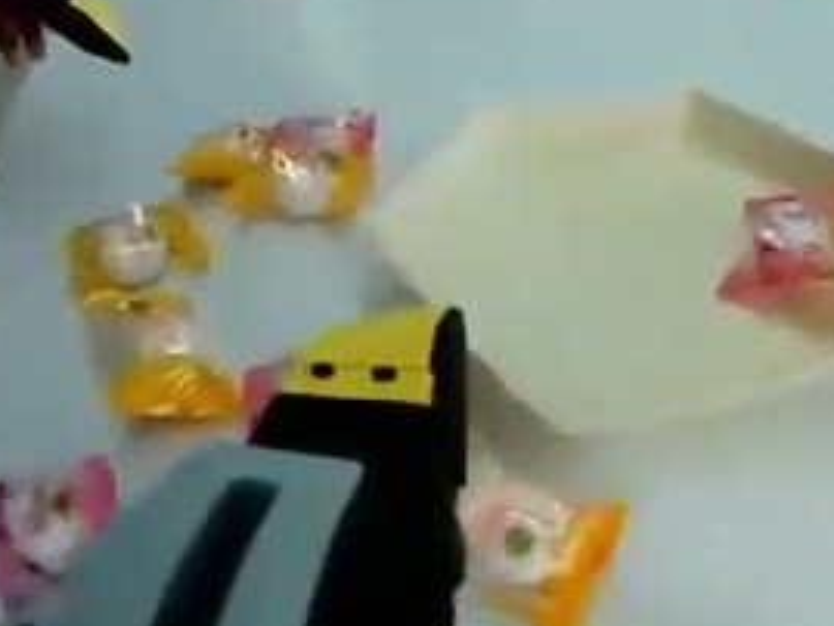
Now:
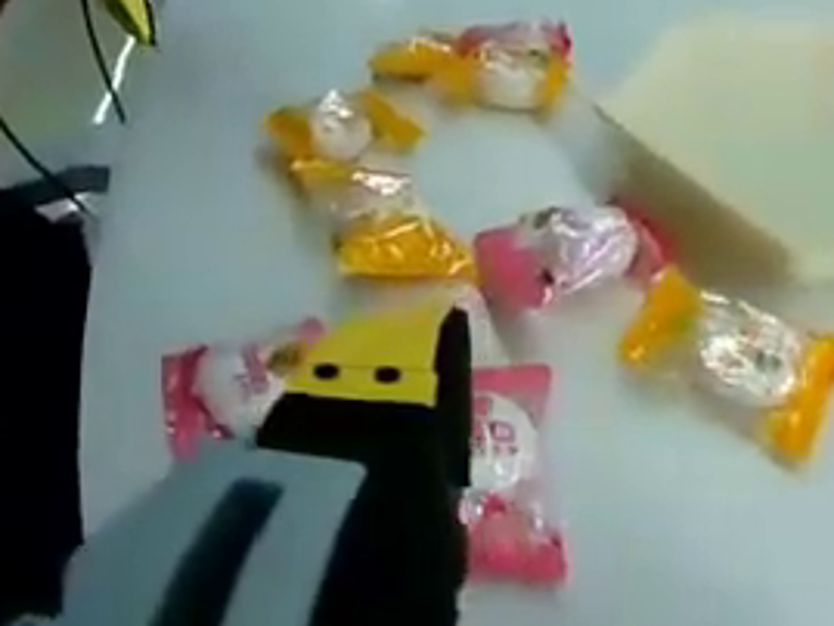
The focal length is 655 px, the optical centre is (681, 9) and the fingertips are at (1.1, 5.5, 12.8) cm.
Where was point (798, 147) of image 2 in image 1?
[611, 254]
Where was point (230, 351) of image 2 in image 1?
[25, 489]
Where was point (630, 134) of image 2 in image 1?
[397, 263]
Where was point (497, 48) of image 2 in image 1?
[287, 152]
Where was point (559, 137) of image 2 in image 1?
[351, 252]
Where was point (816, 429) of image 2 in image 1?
[583, 614]
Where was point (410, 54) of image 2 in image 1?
[214, 156]
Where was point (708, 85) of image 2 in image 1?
[509, 187]
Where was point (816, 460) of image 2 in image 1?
out of view
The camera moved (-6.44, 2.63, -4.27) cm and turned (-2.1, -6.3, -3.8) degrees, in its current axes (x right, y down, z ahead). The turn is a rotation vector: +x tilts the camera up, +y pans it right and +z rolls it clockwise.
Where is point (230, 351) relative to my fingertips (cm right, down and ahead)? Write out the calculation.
In image 1: (25, 489)
Lens distortion: too large to triangulate
Estimated depth: about 14.2 cm
Right of the camera: about -13.6 cm
Down from the camera: about 10.3 cm
From the fingertips = (right, down, depth) - fingertips = (-13.6, 10.3, 14.2) - (1.1, 5.5, 12.8) = (-14.7, 4.8, 1.4) cm
Between the fingers? no
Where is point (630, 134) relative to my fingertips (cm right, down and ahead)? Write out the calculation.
In image 1: (397, 263)
Lens distortion: too large to triangulate
Estimated depth: about 26.2 cm
Right of the camera = (x - centre x) * depth / focal length = (630 - 681) * 26.2 / 655 = -2.0 cm
Down from the camera = (y - centre y) * depth / focal length = (134 - 9) * 26.2 / 655 = 5.0 cm
From the fingertips = (right, down, depth) - fingertips = (-2.0, 5.0, 26.2) - (1.1, 5.5, 12.8) = (-3.1, -0.5, 13.4) cm
Between the fingers? no
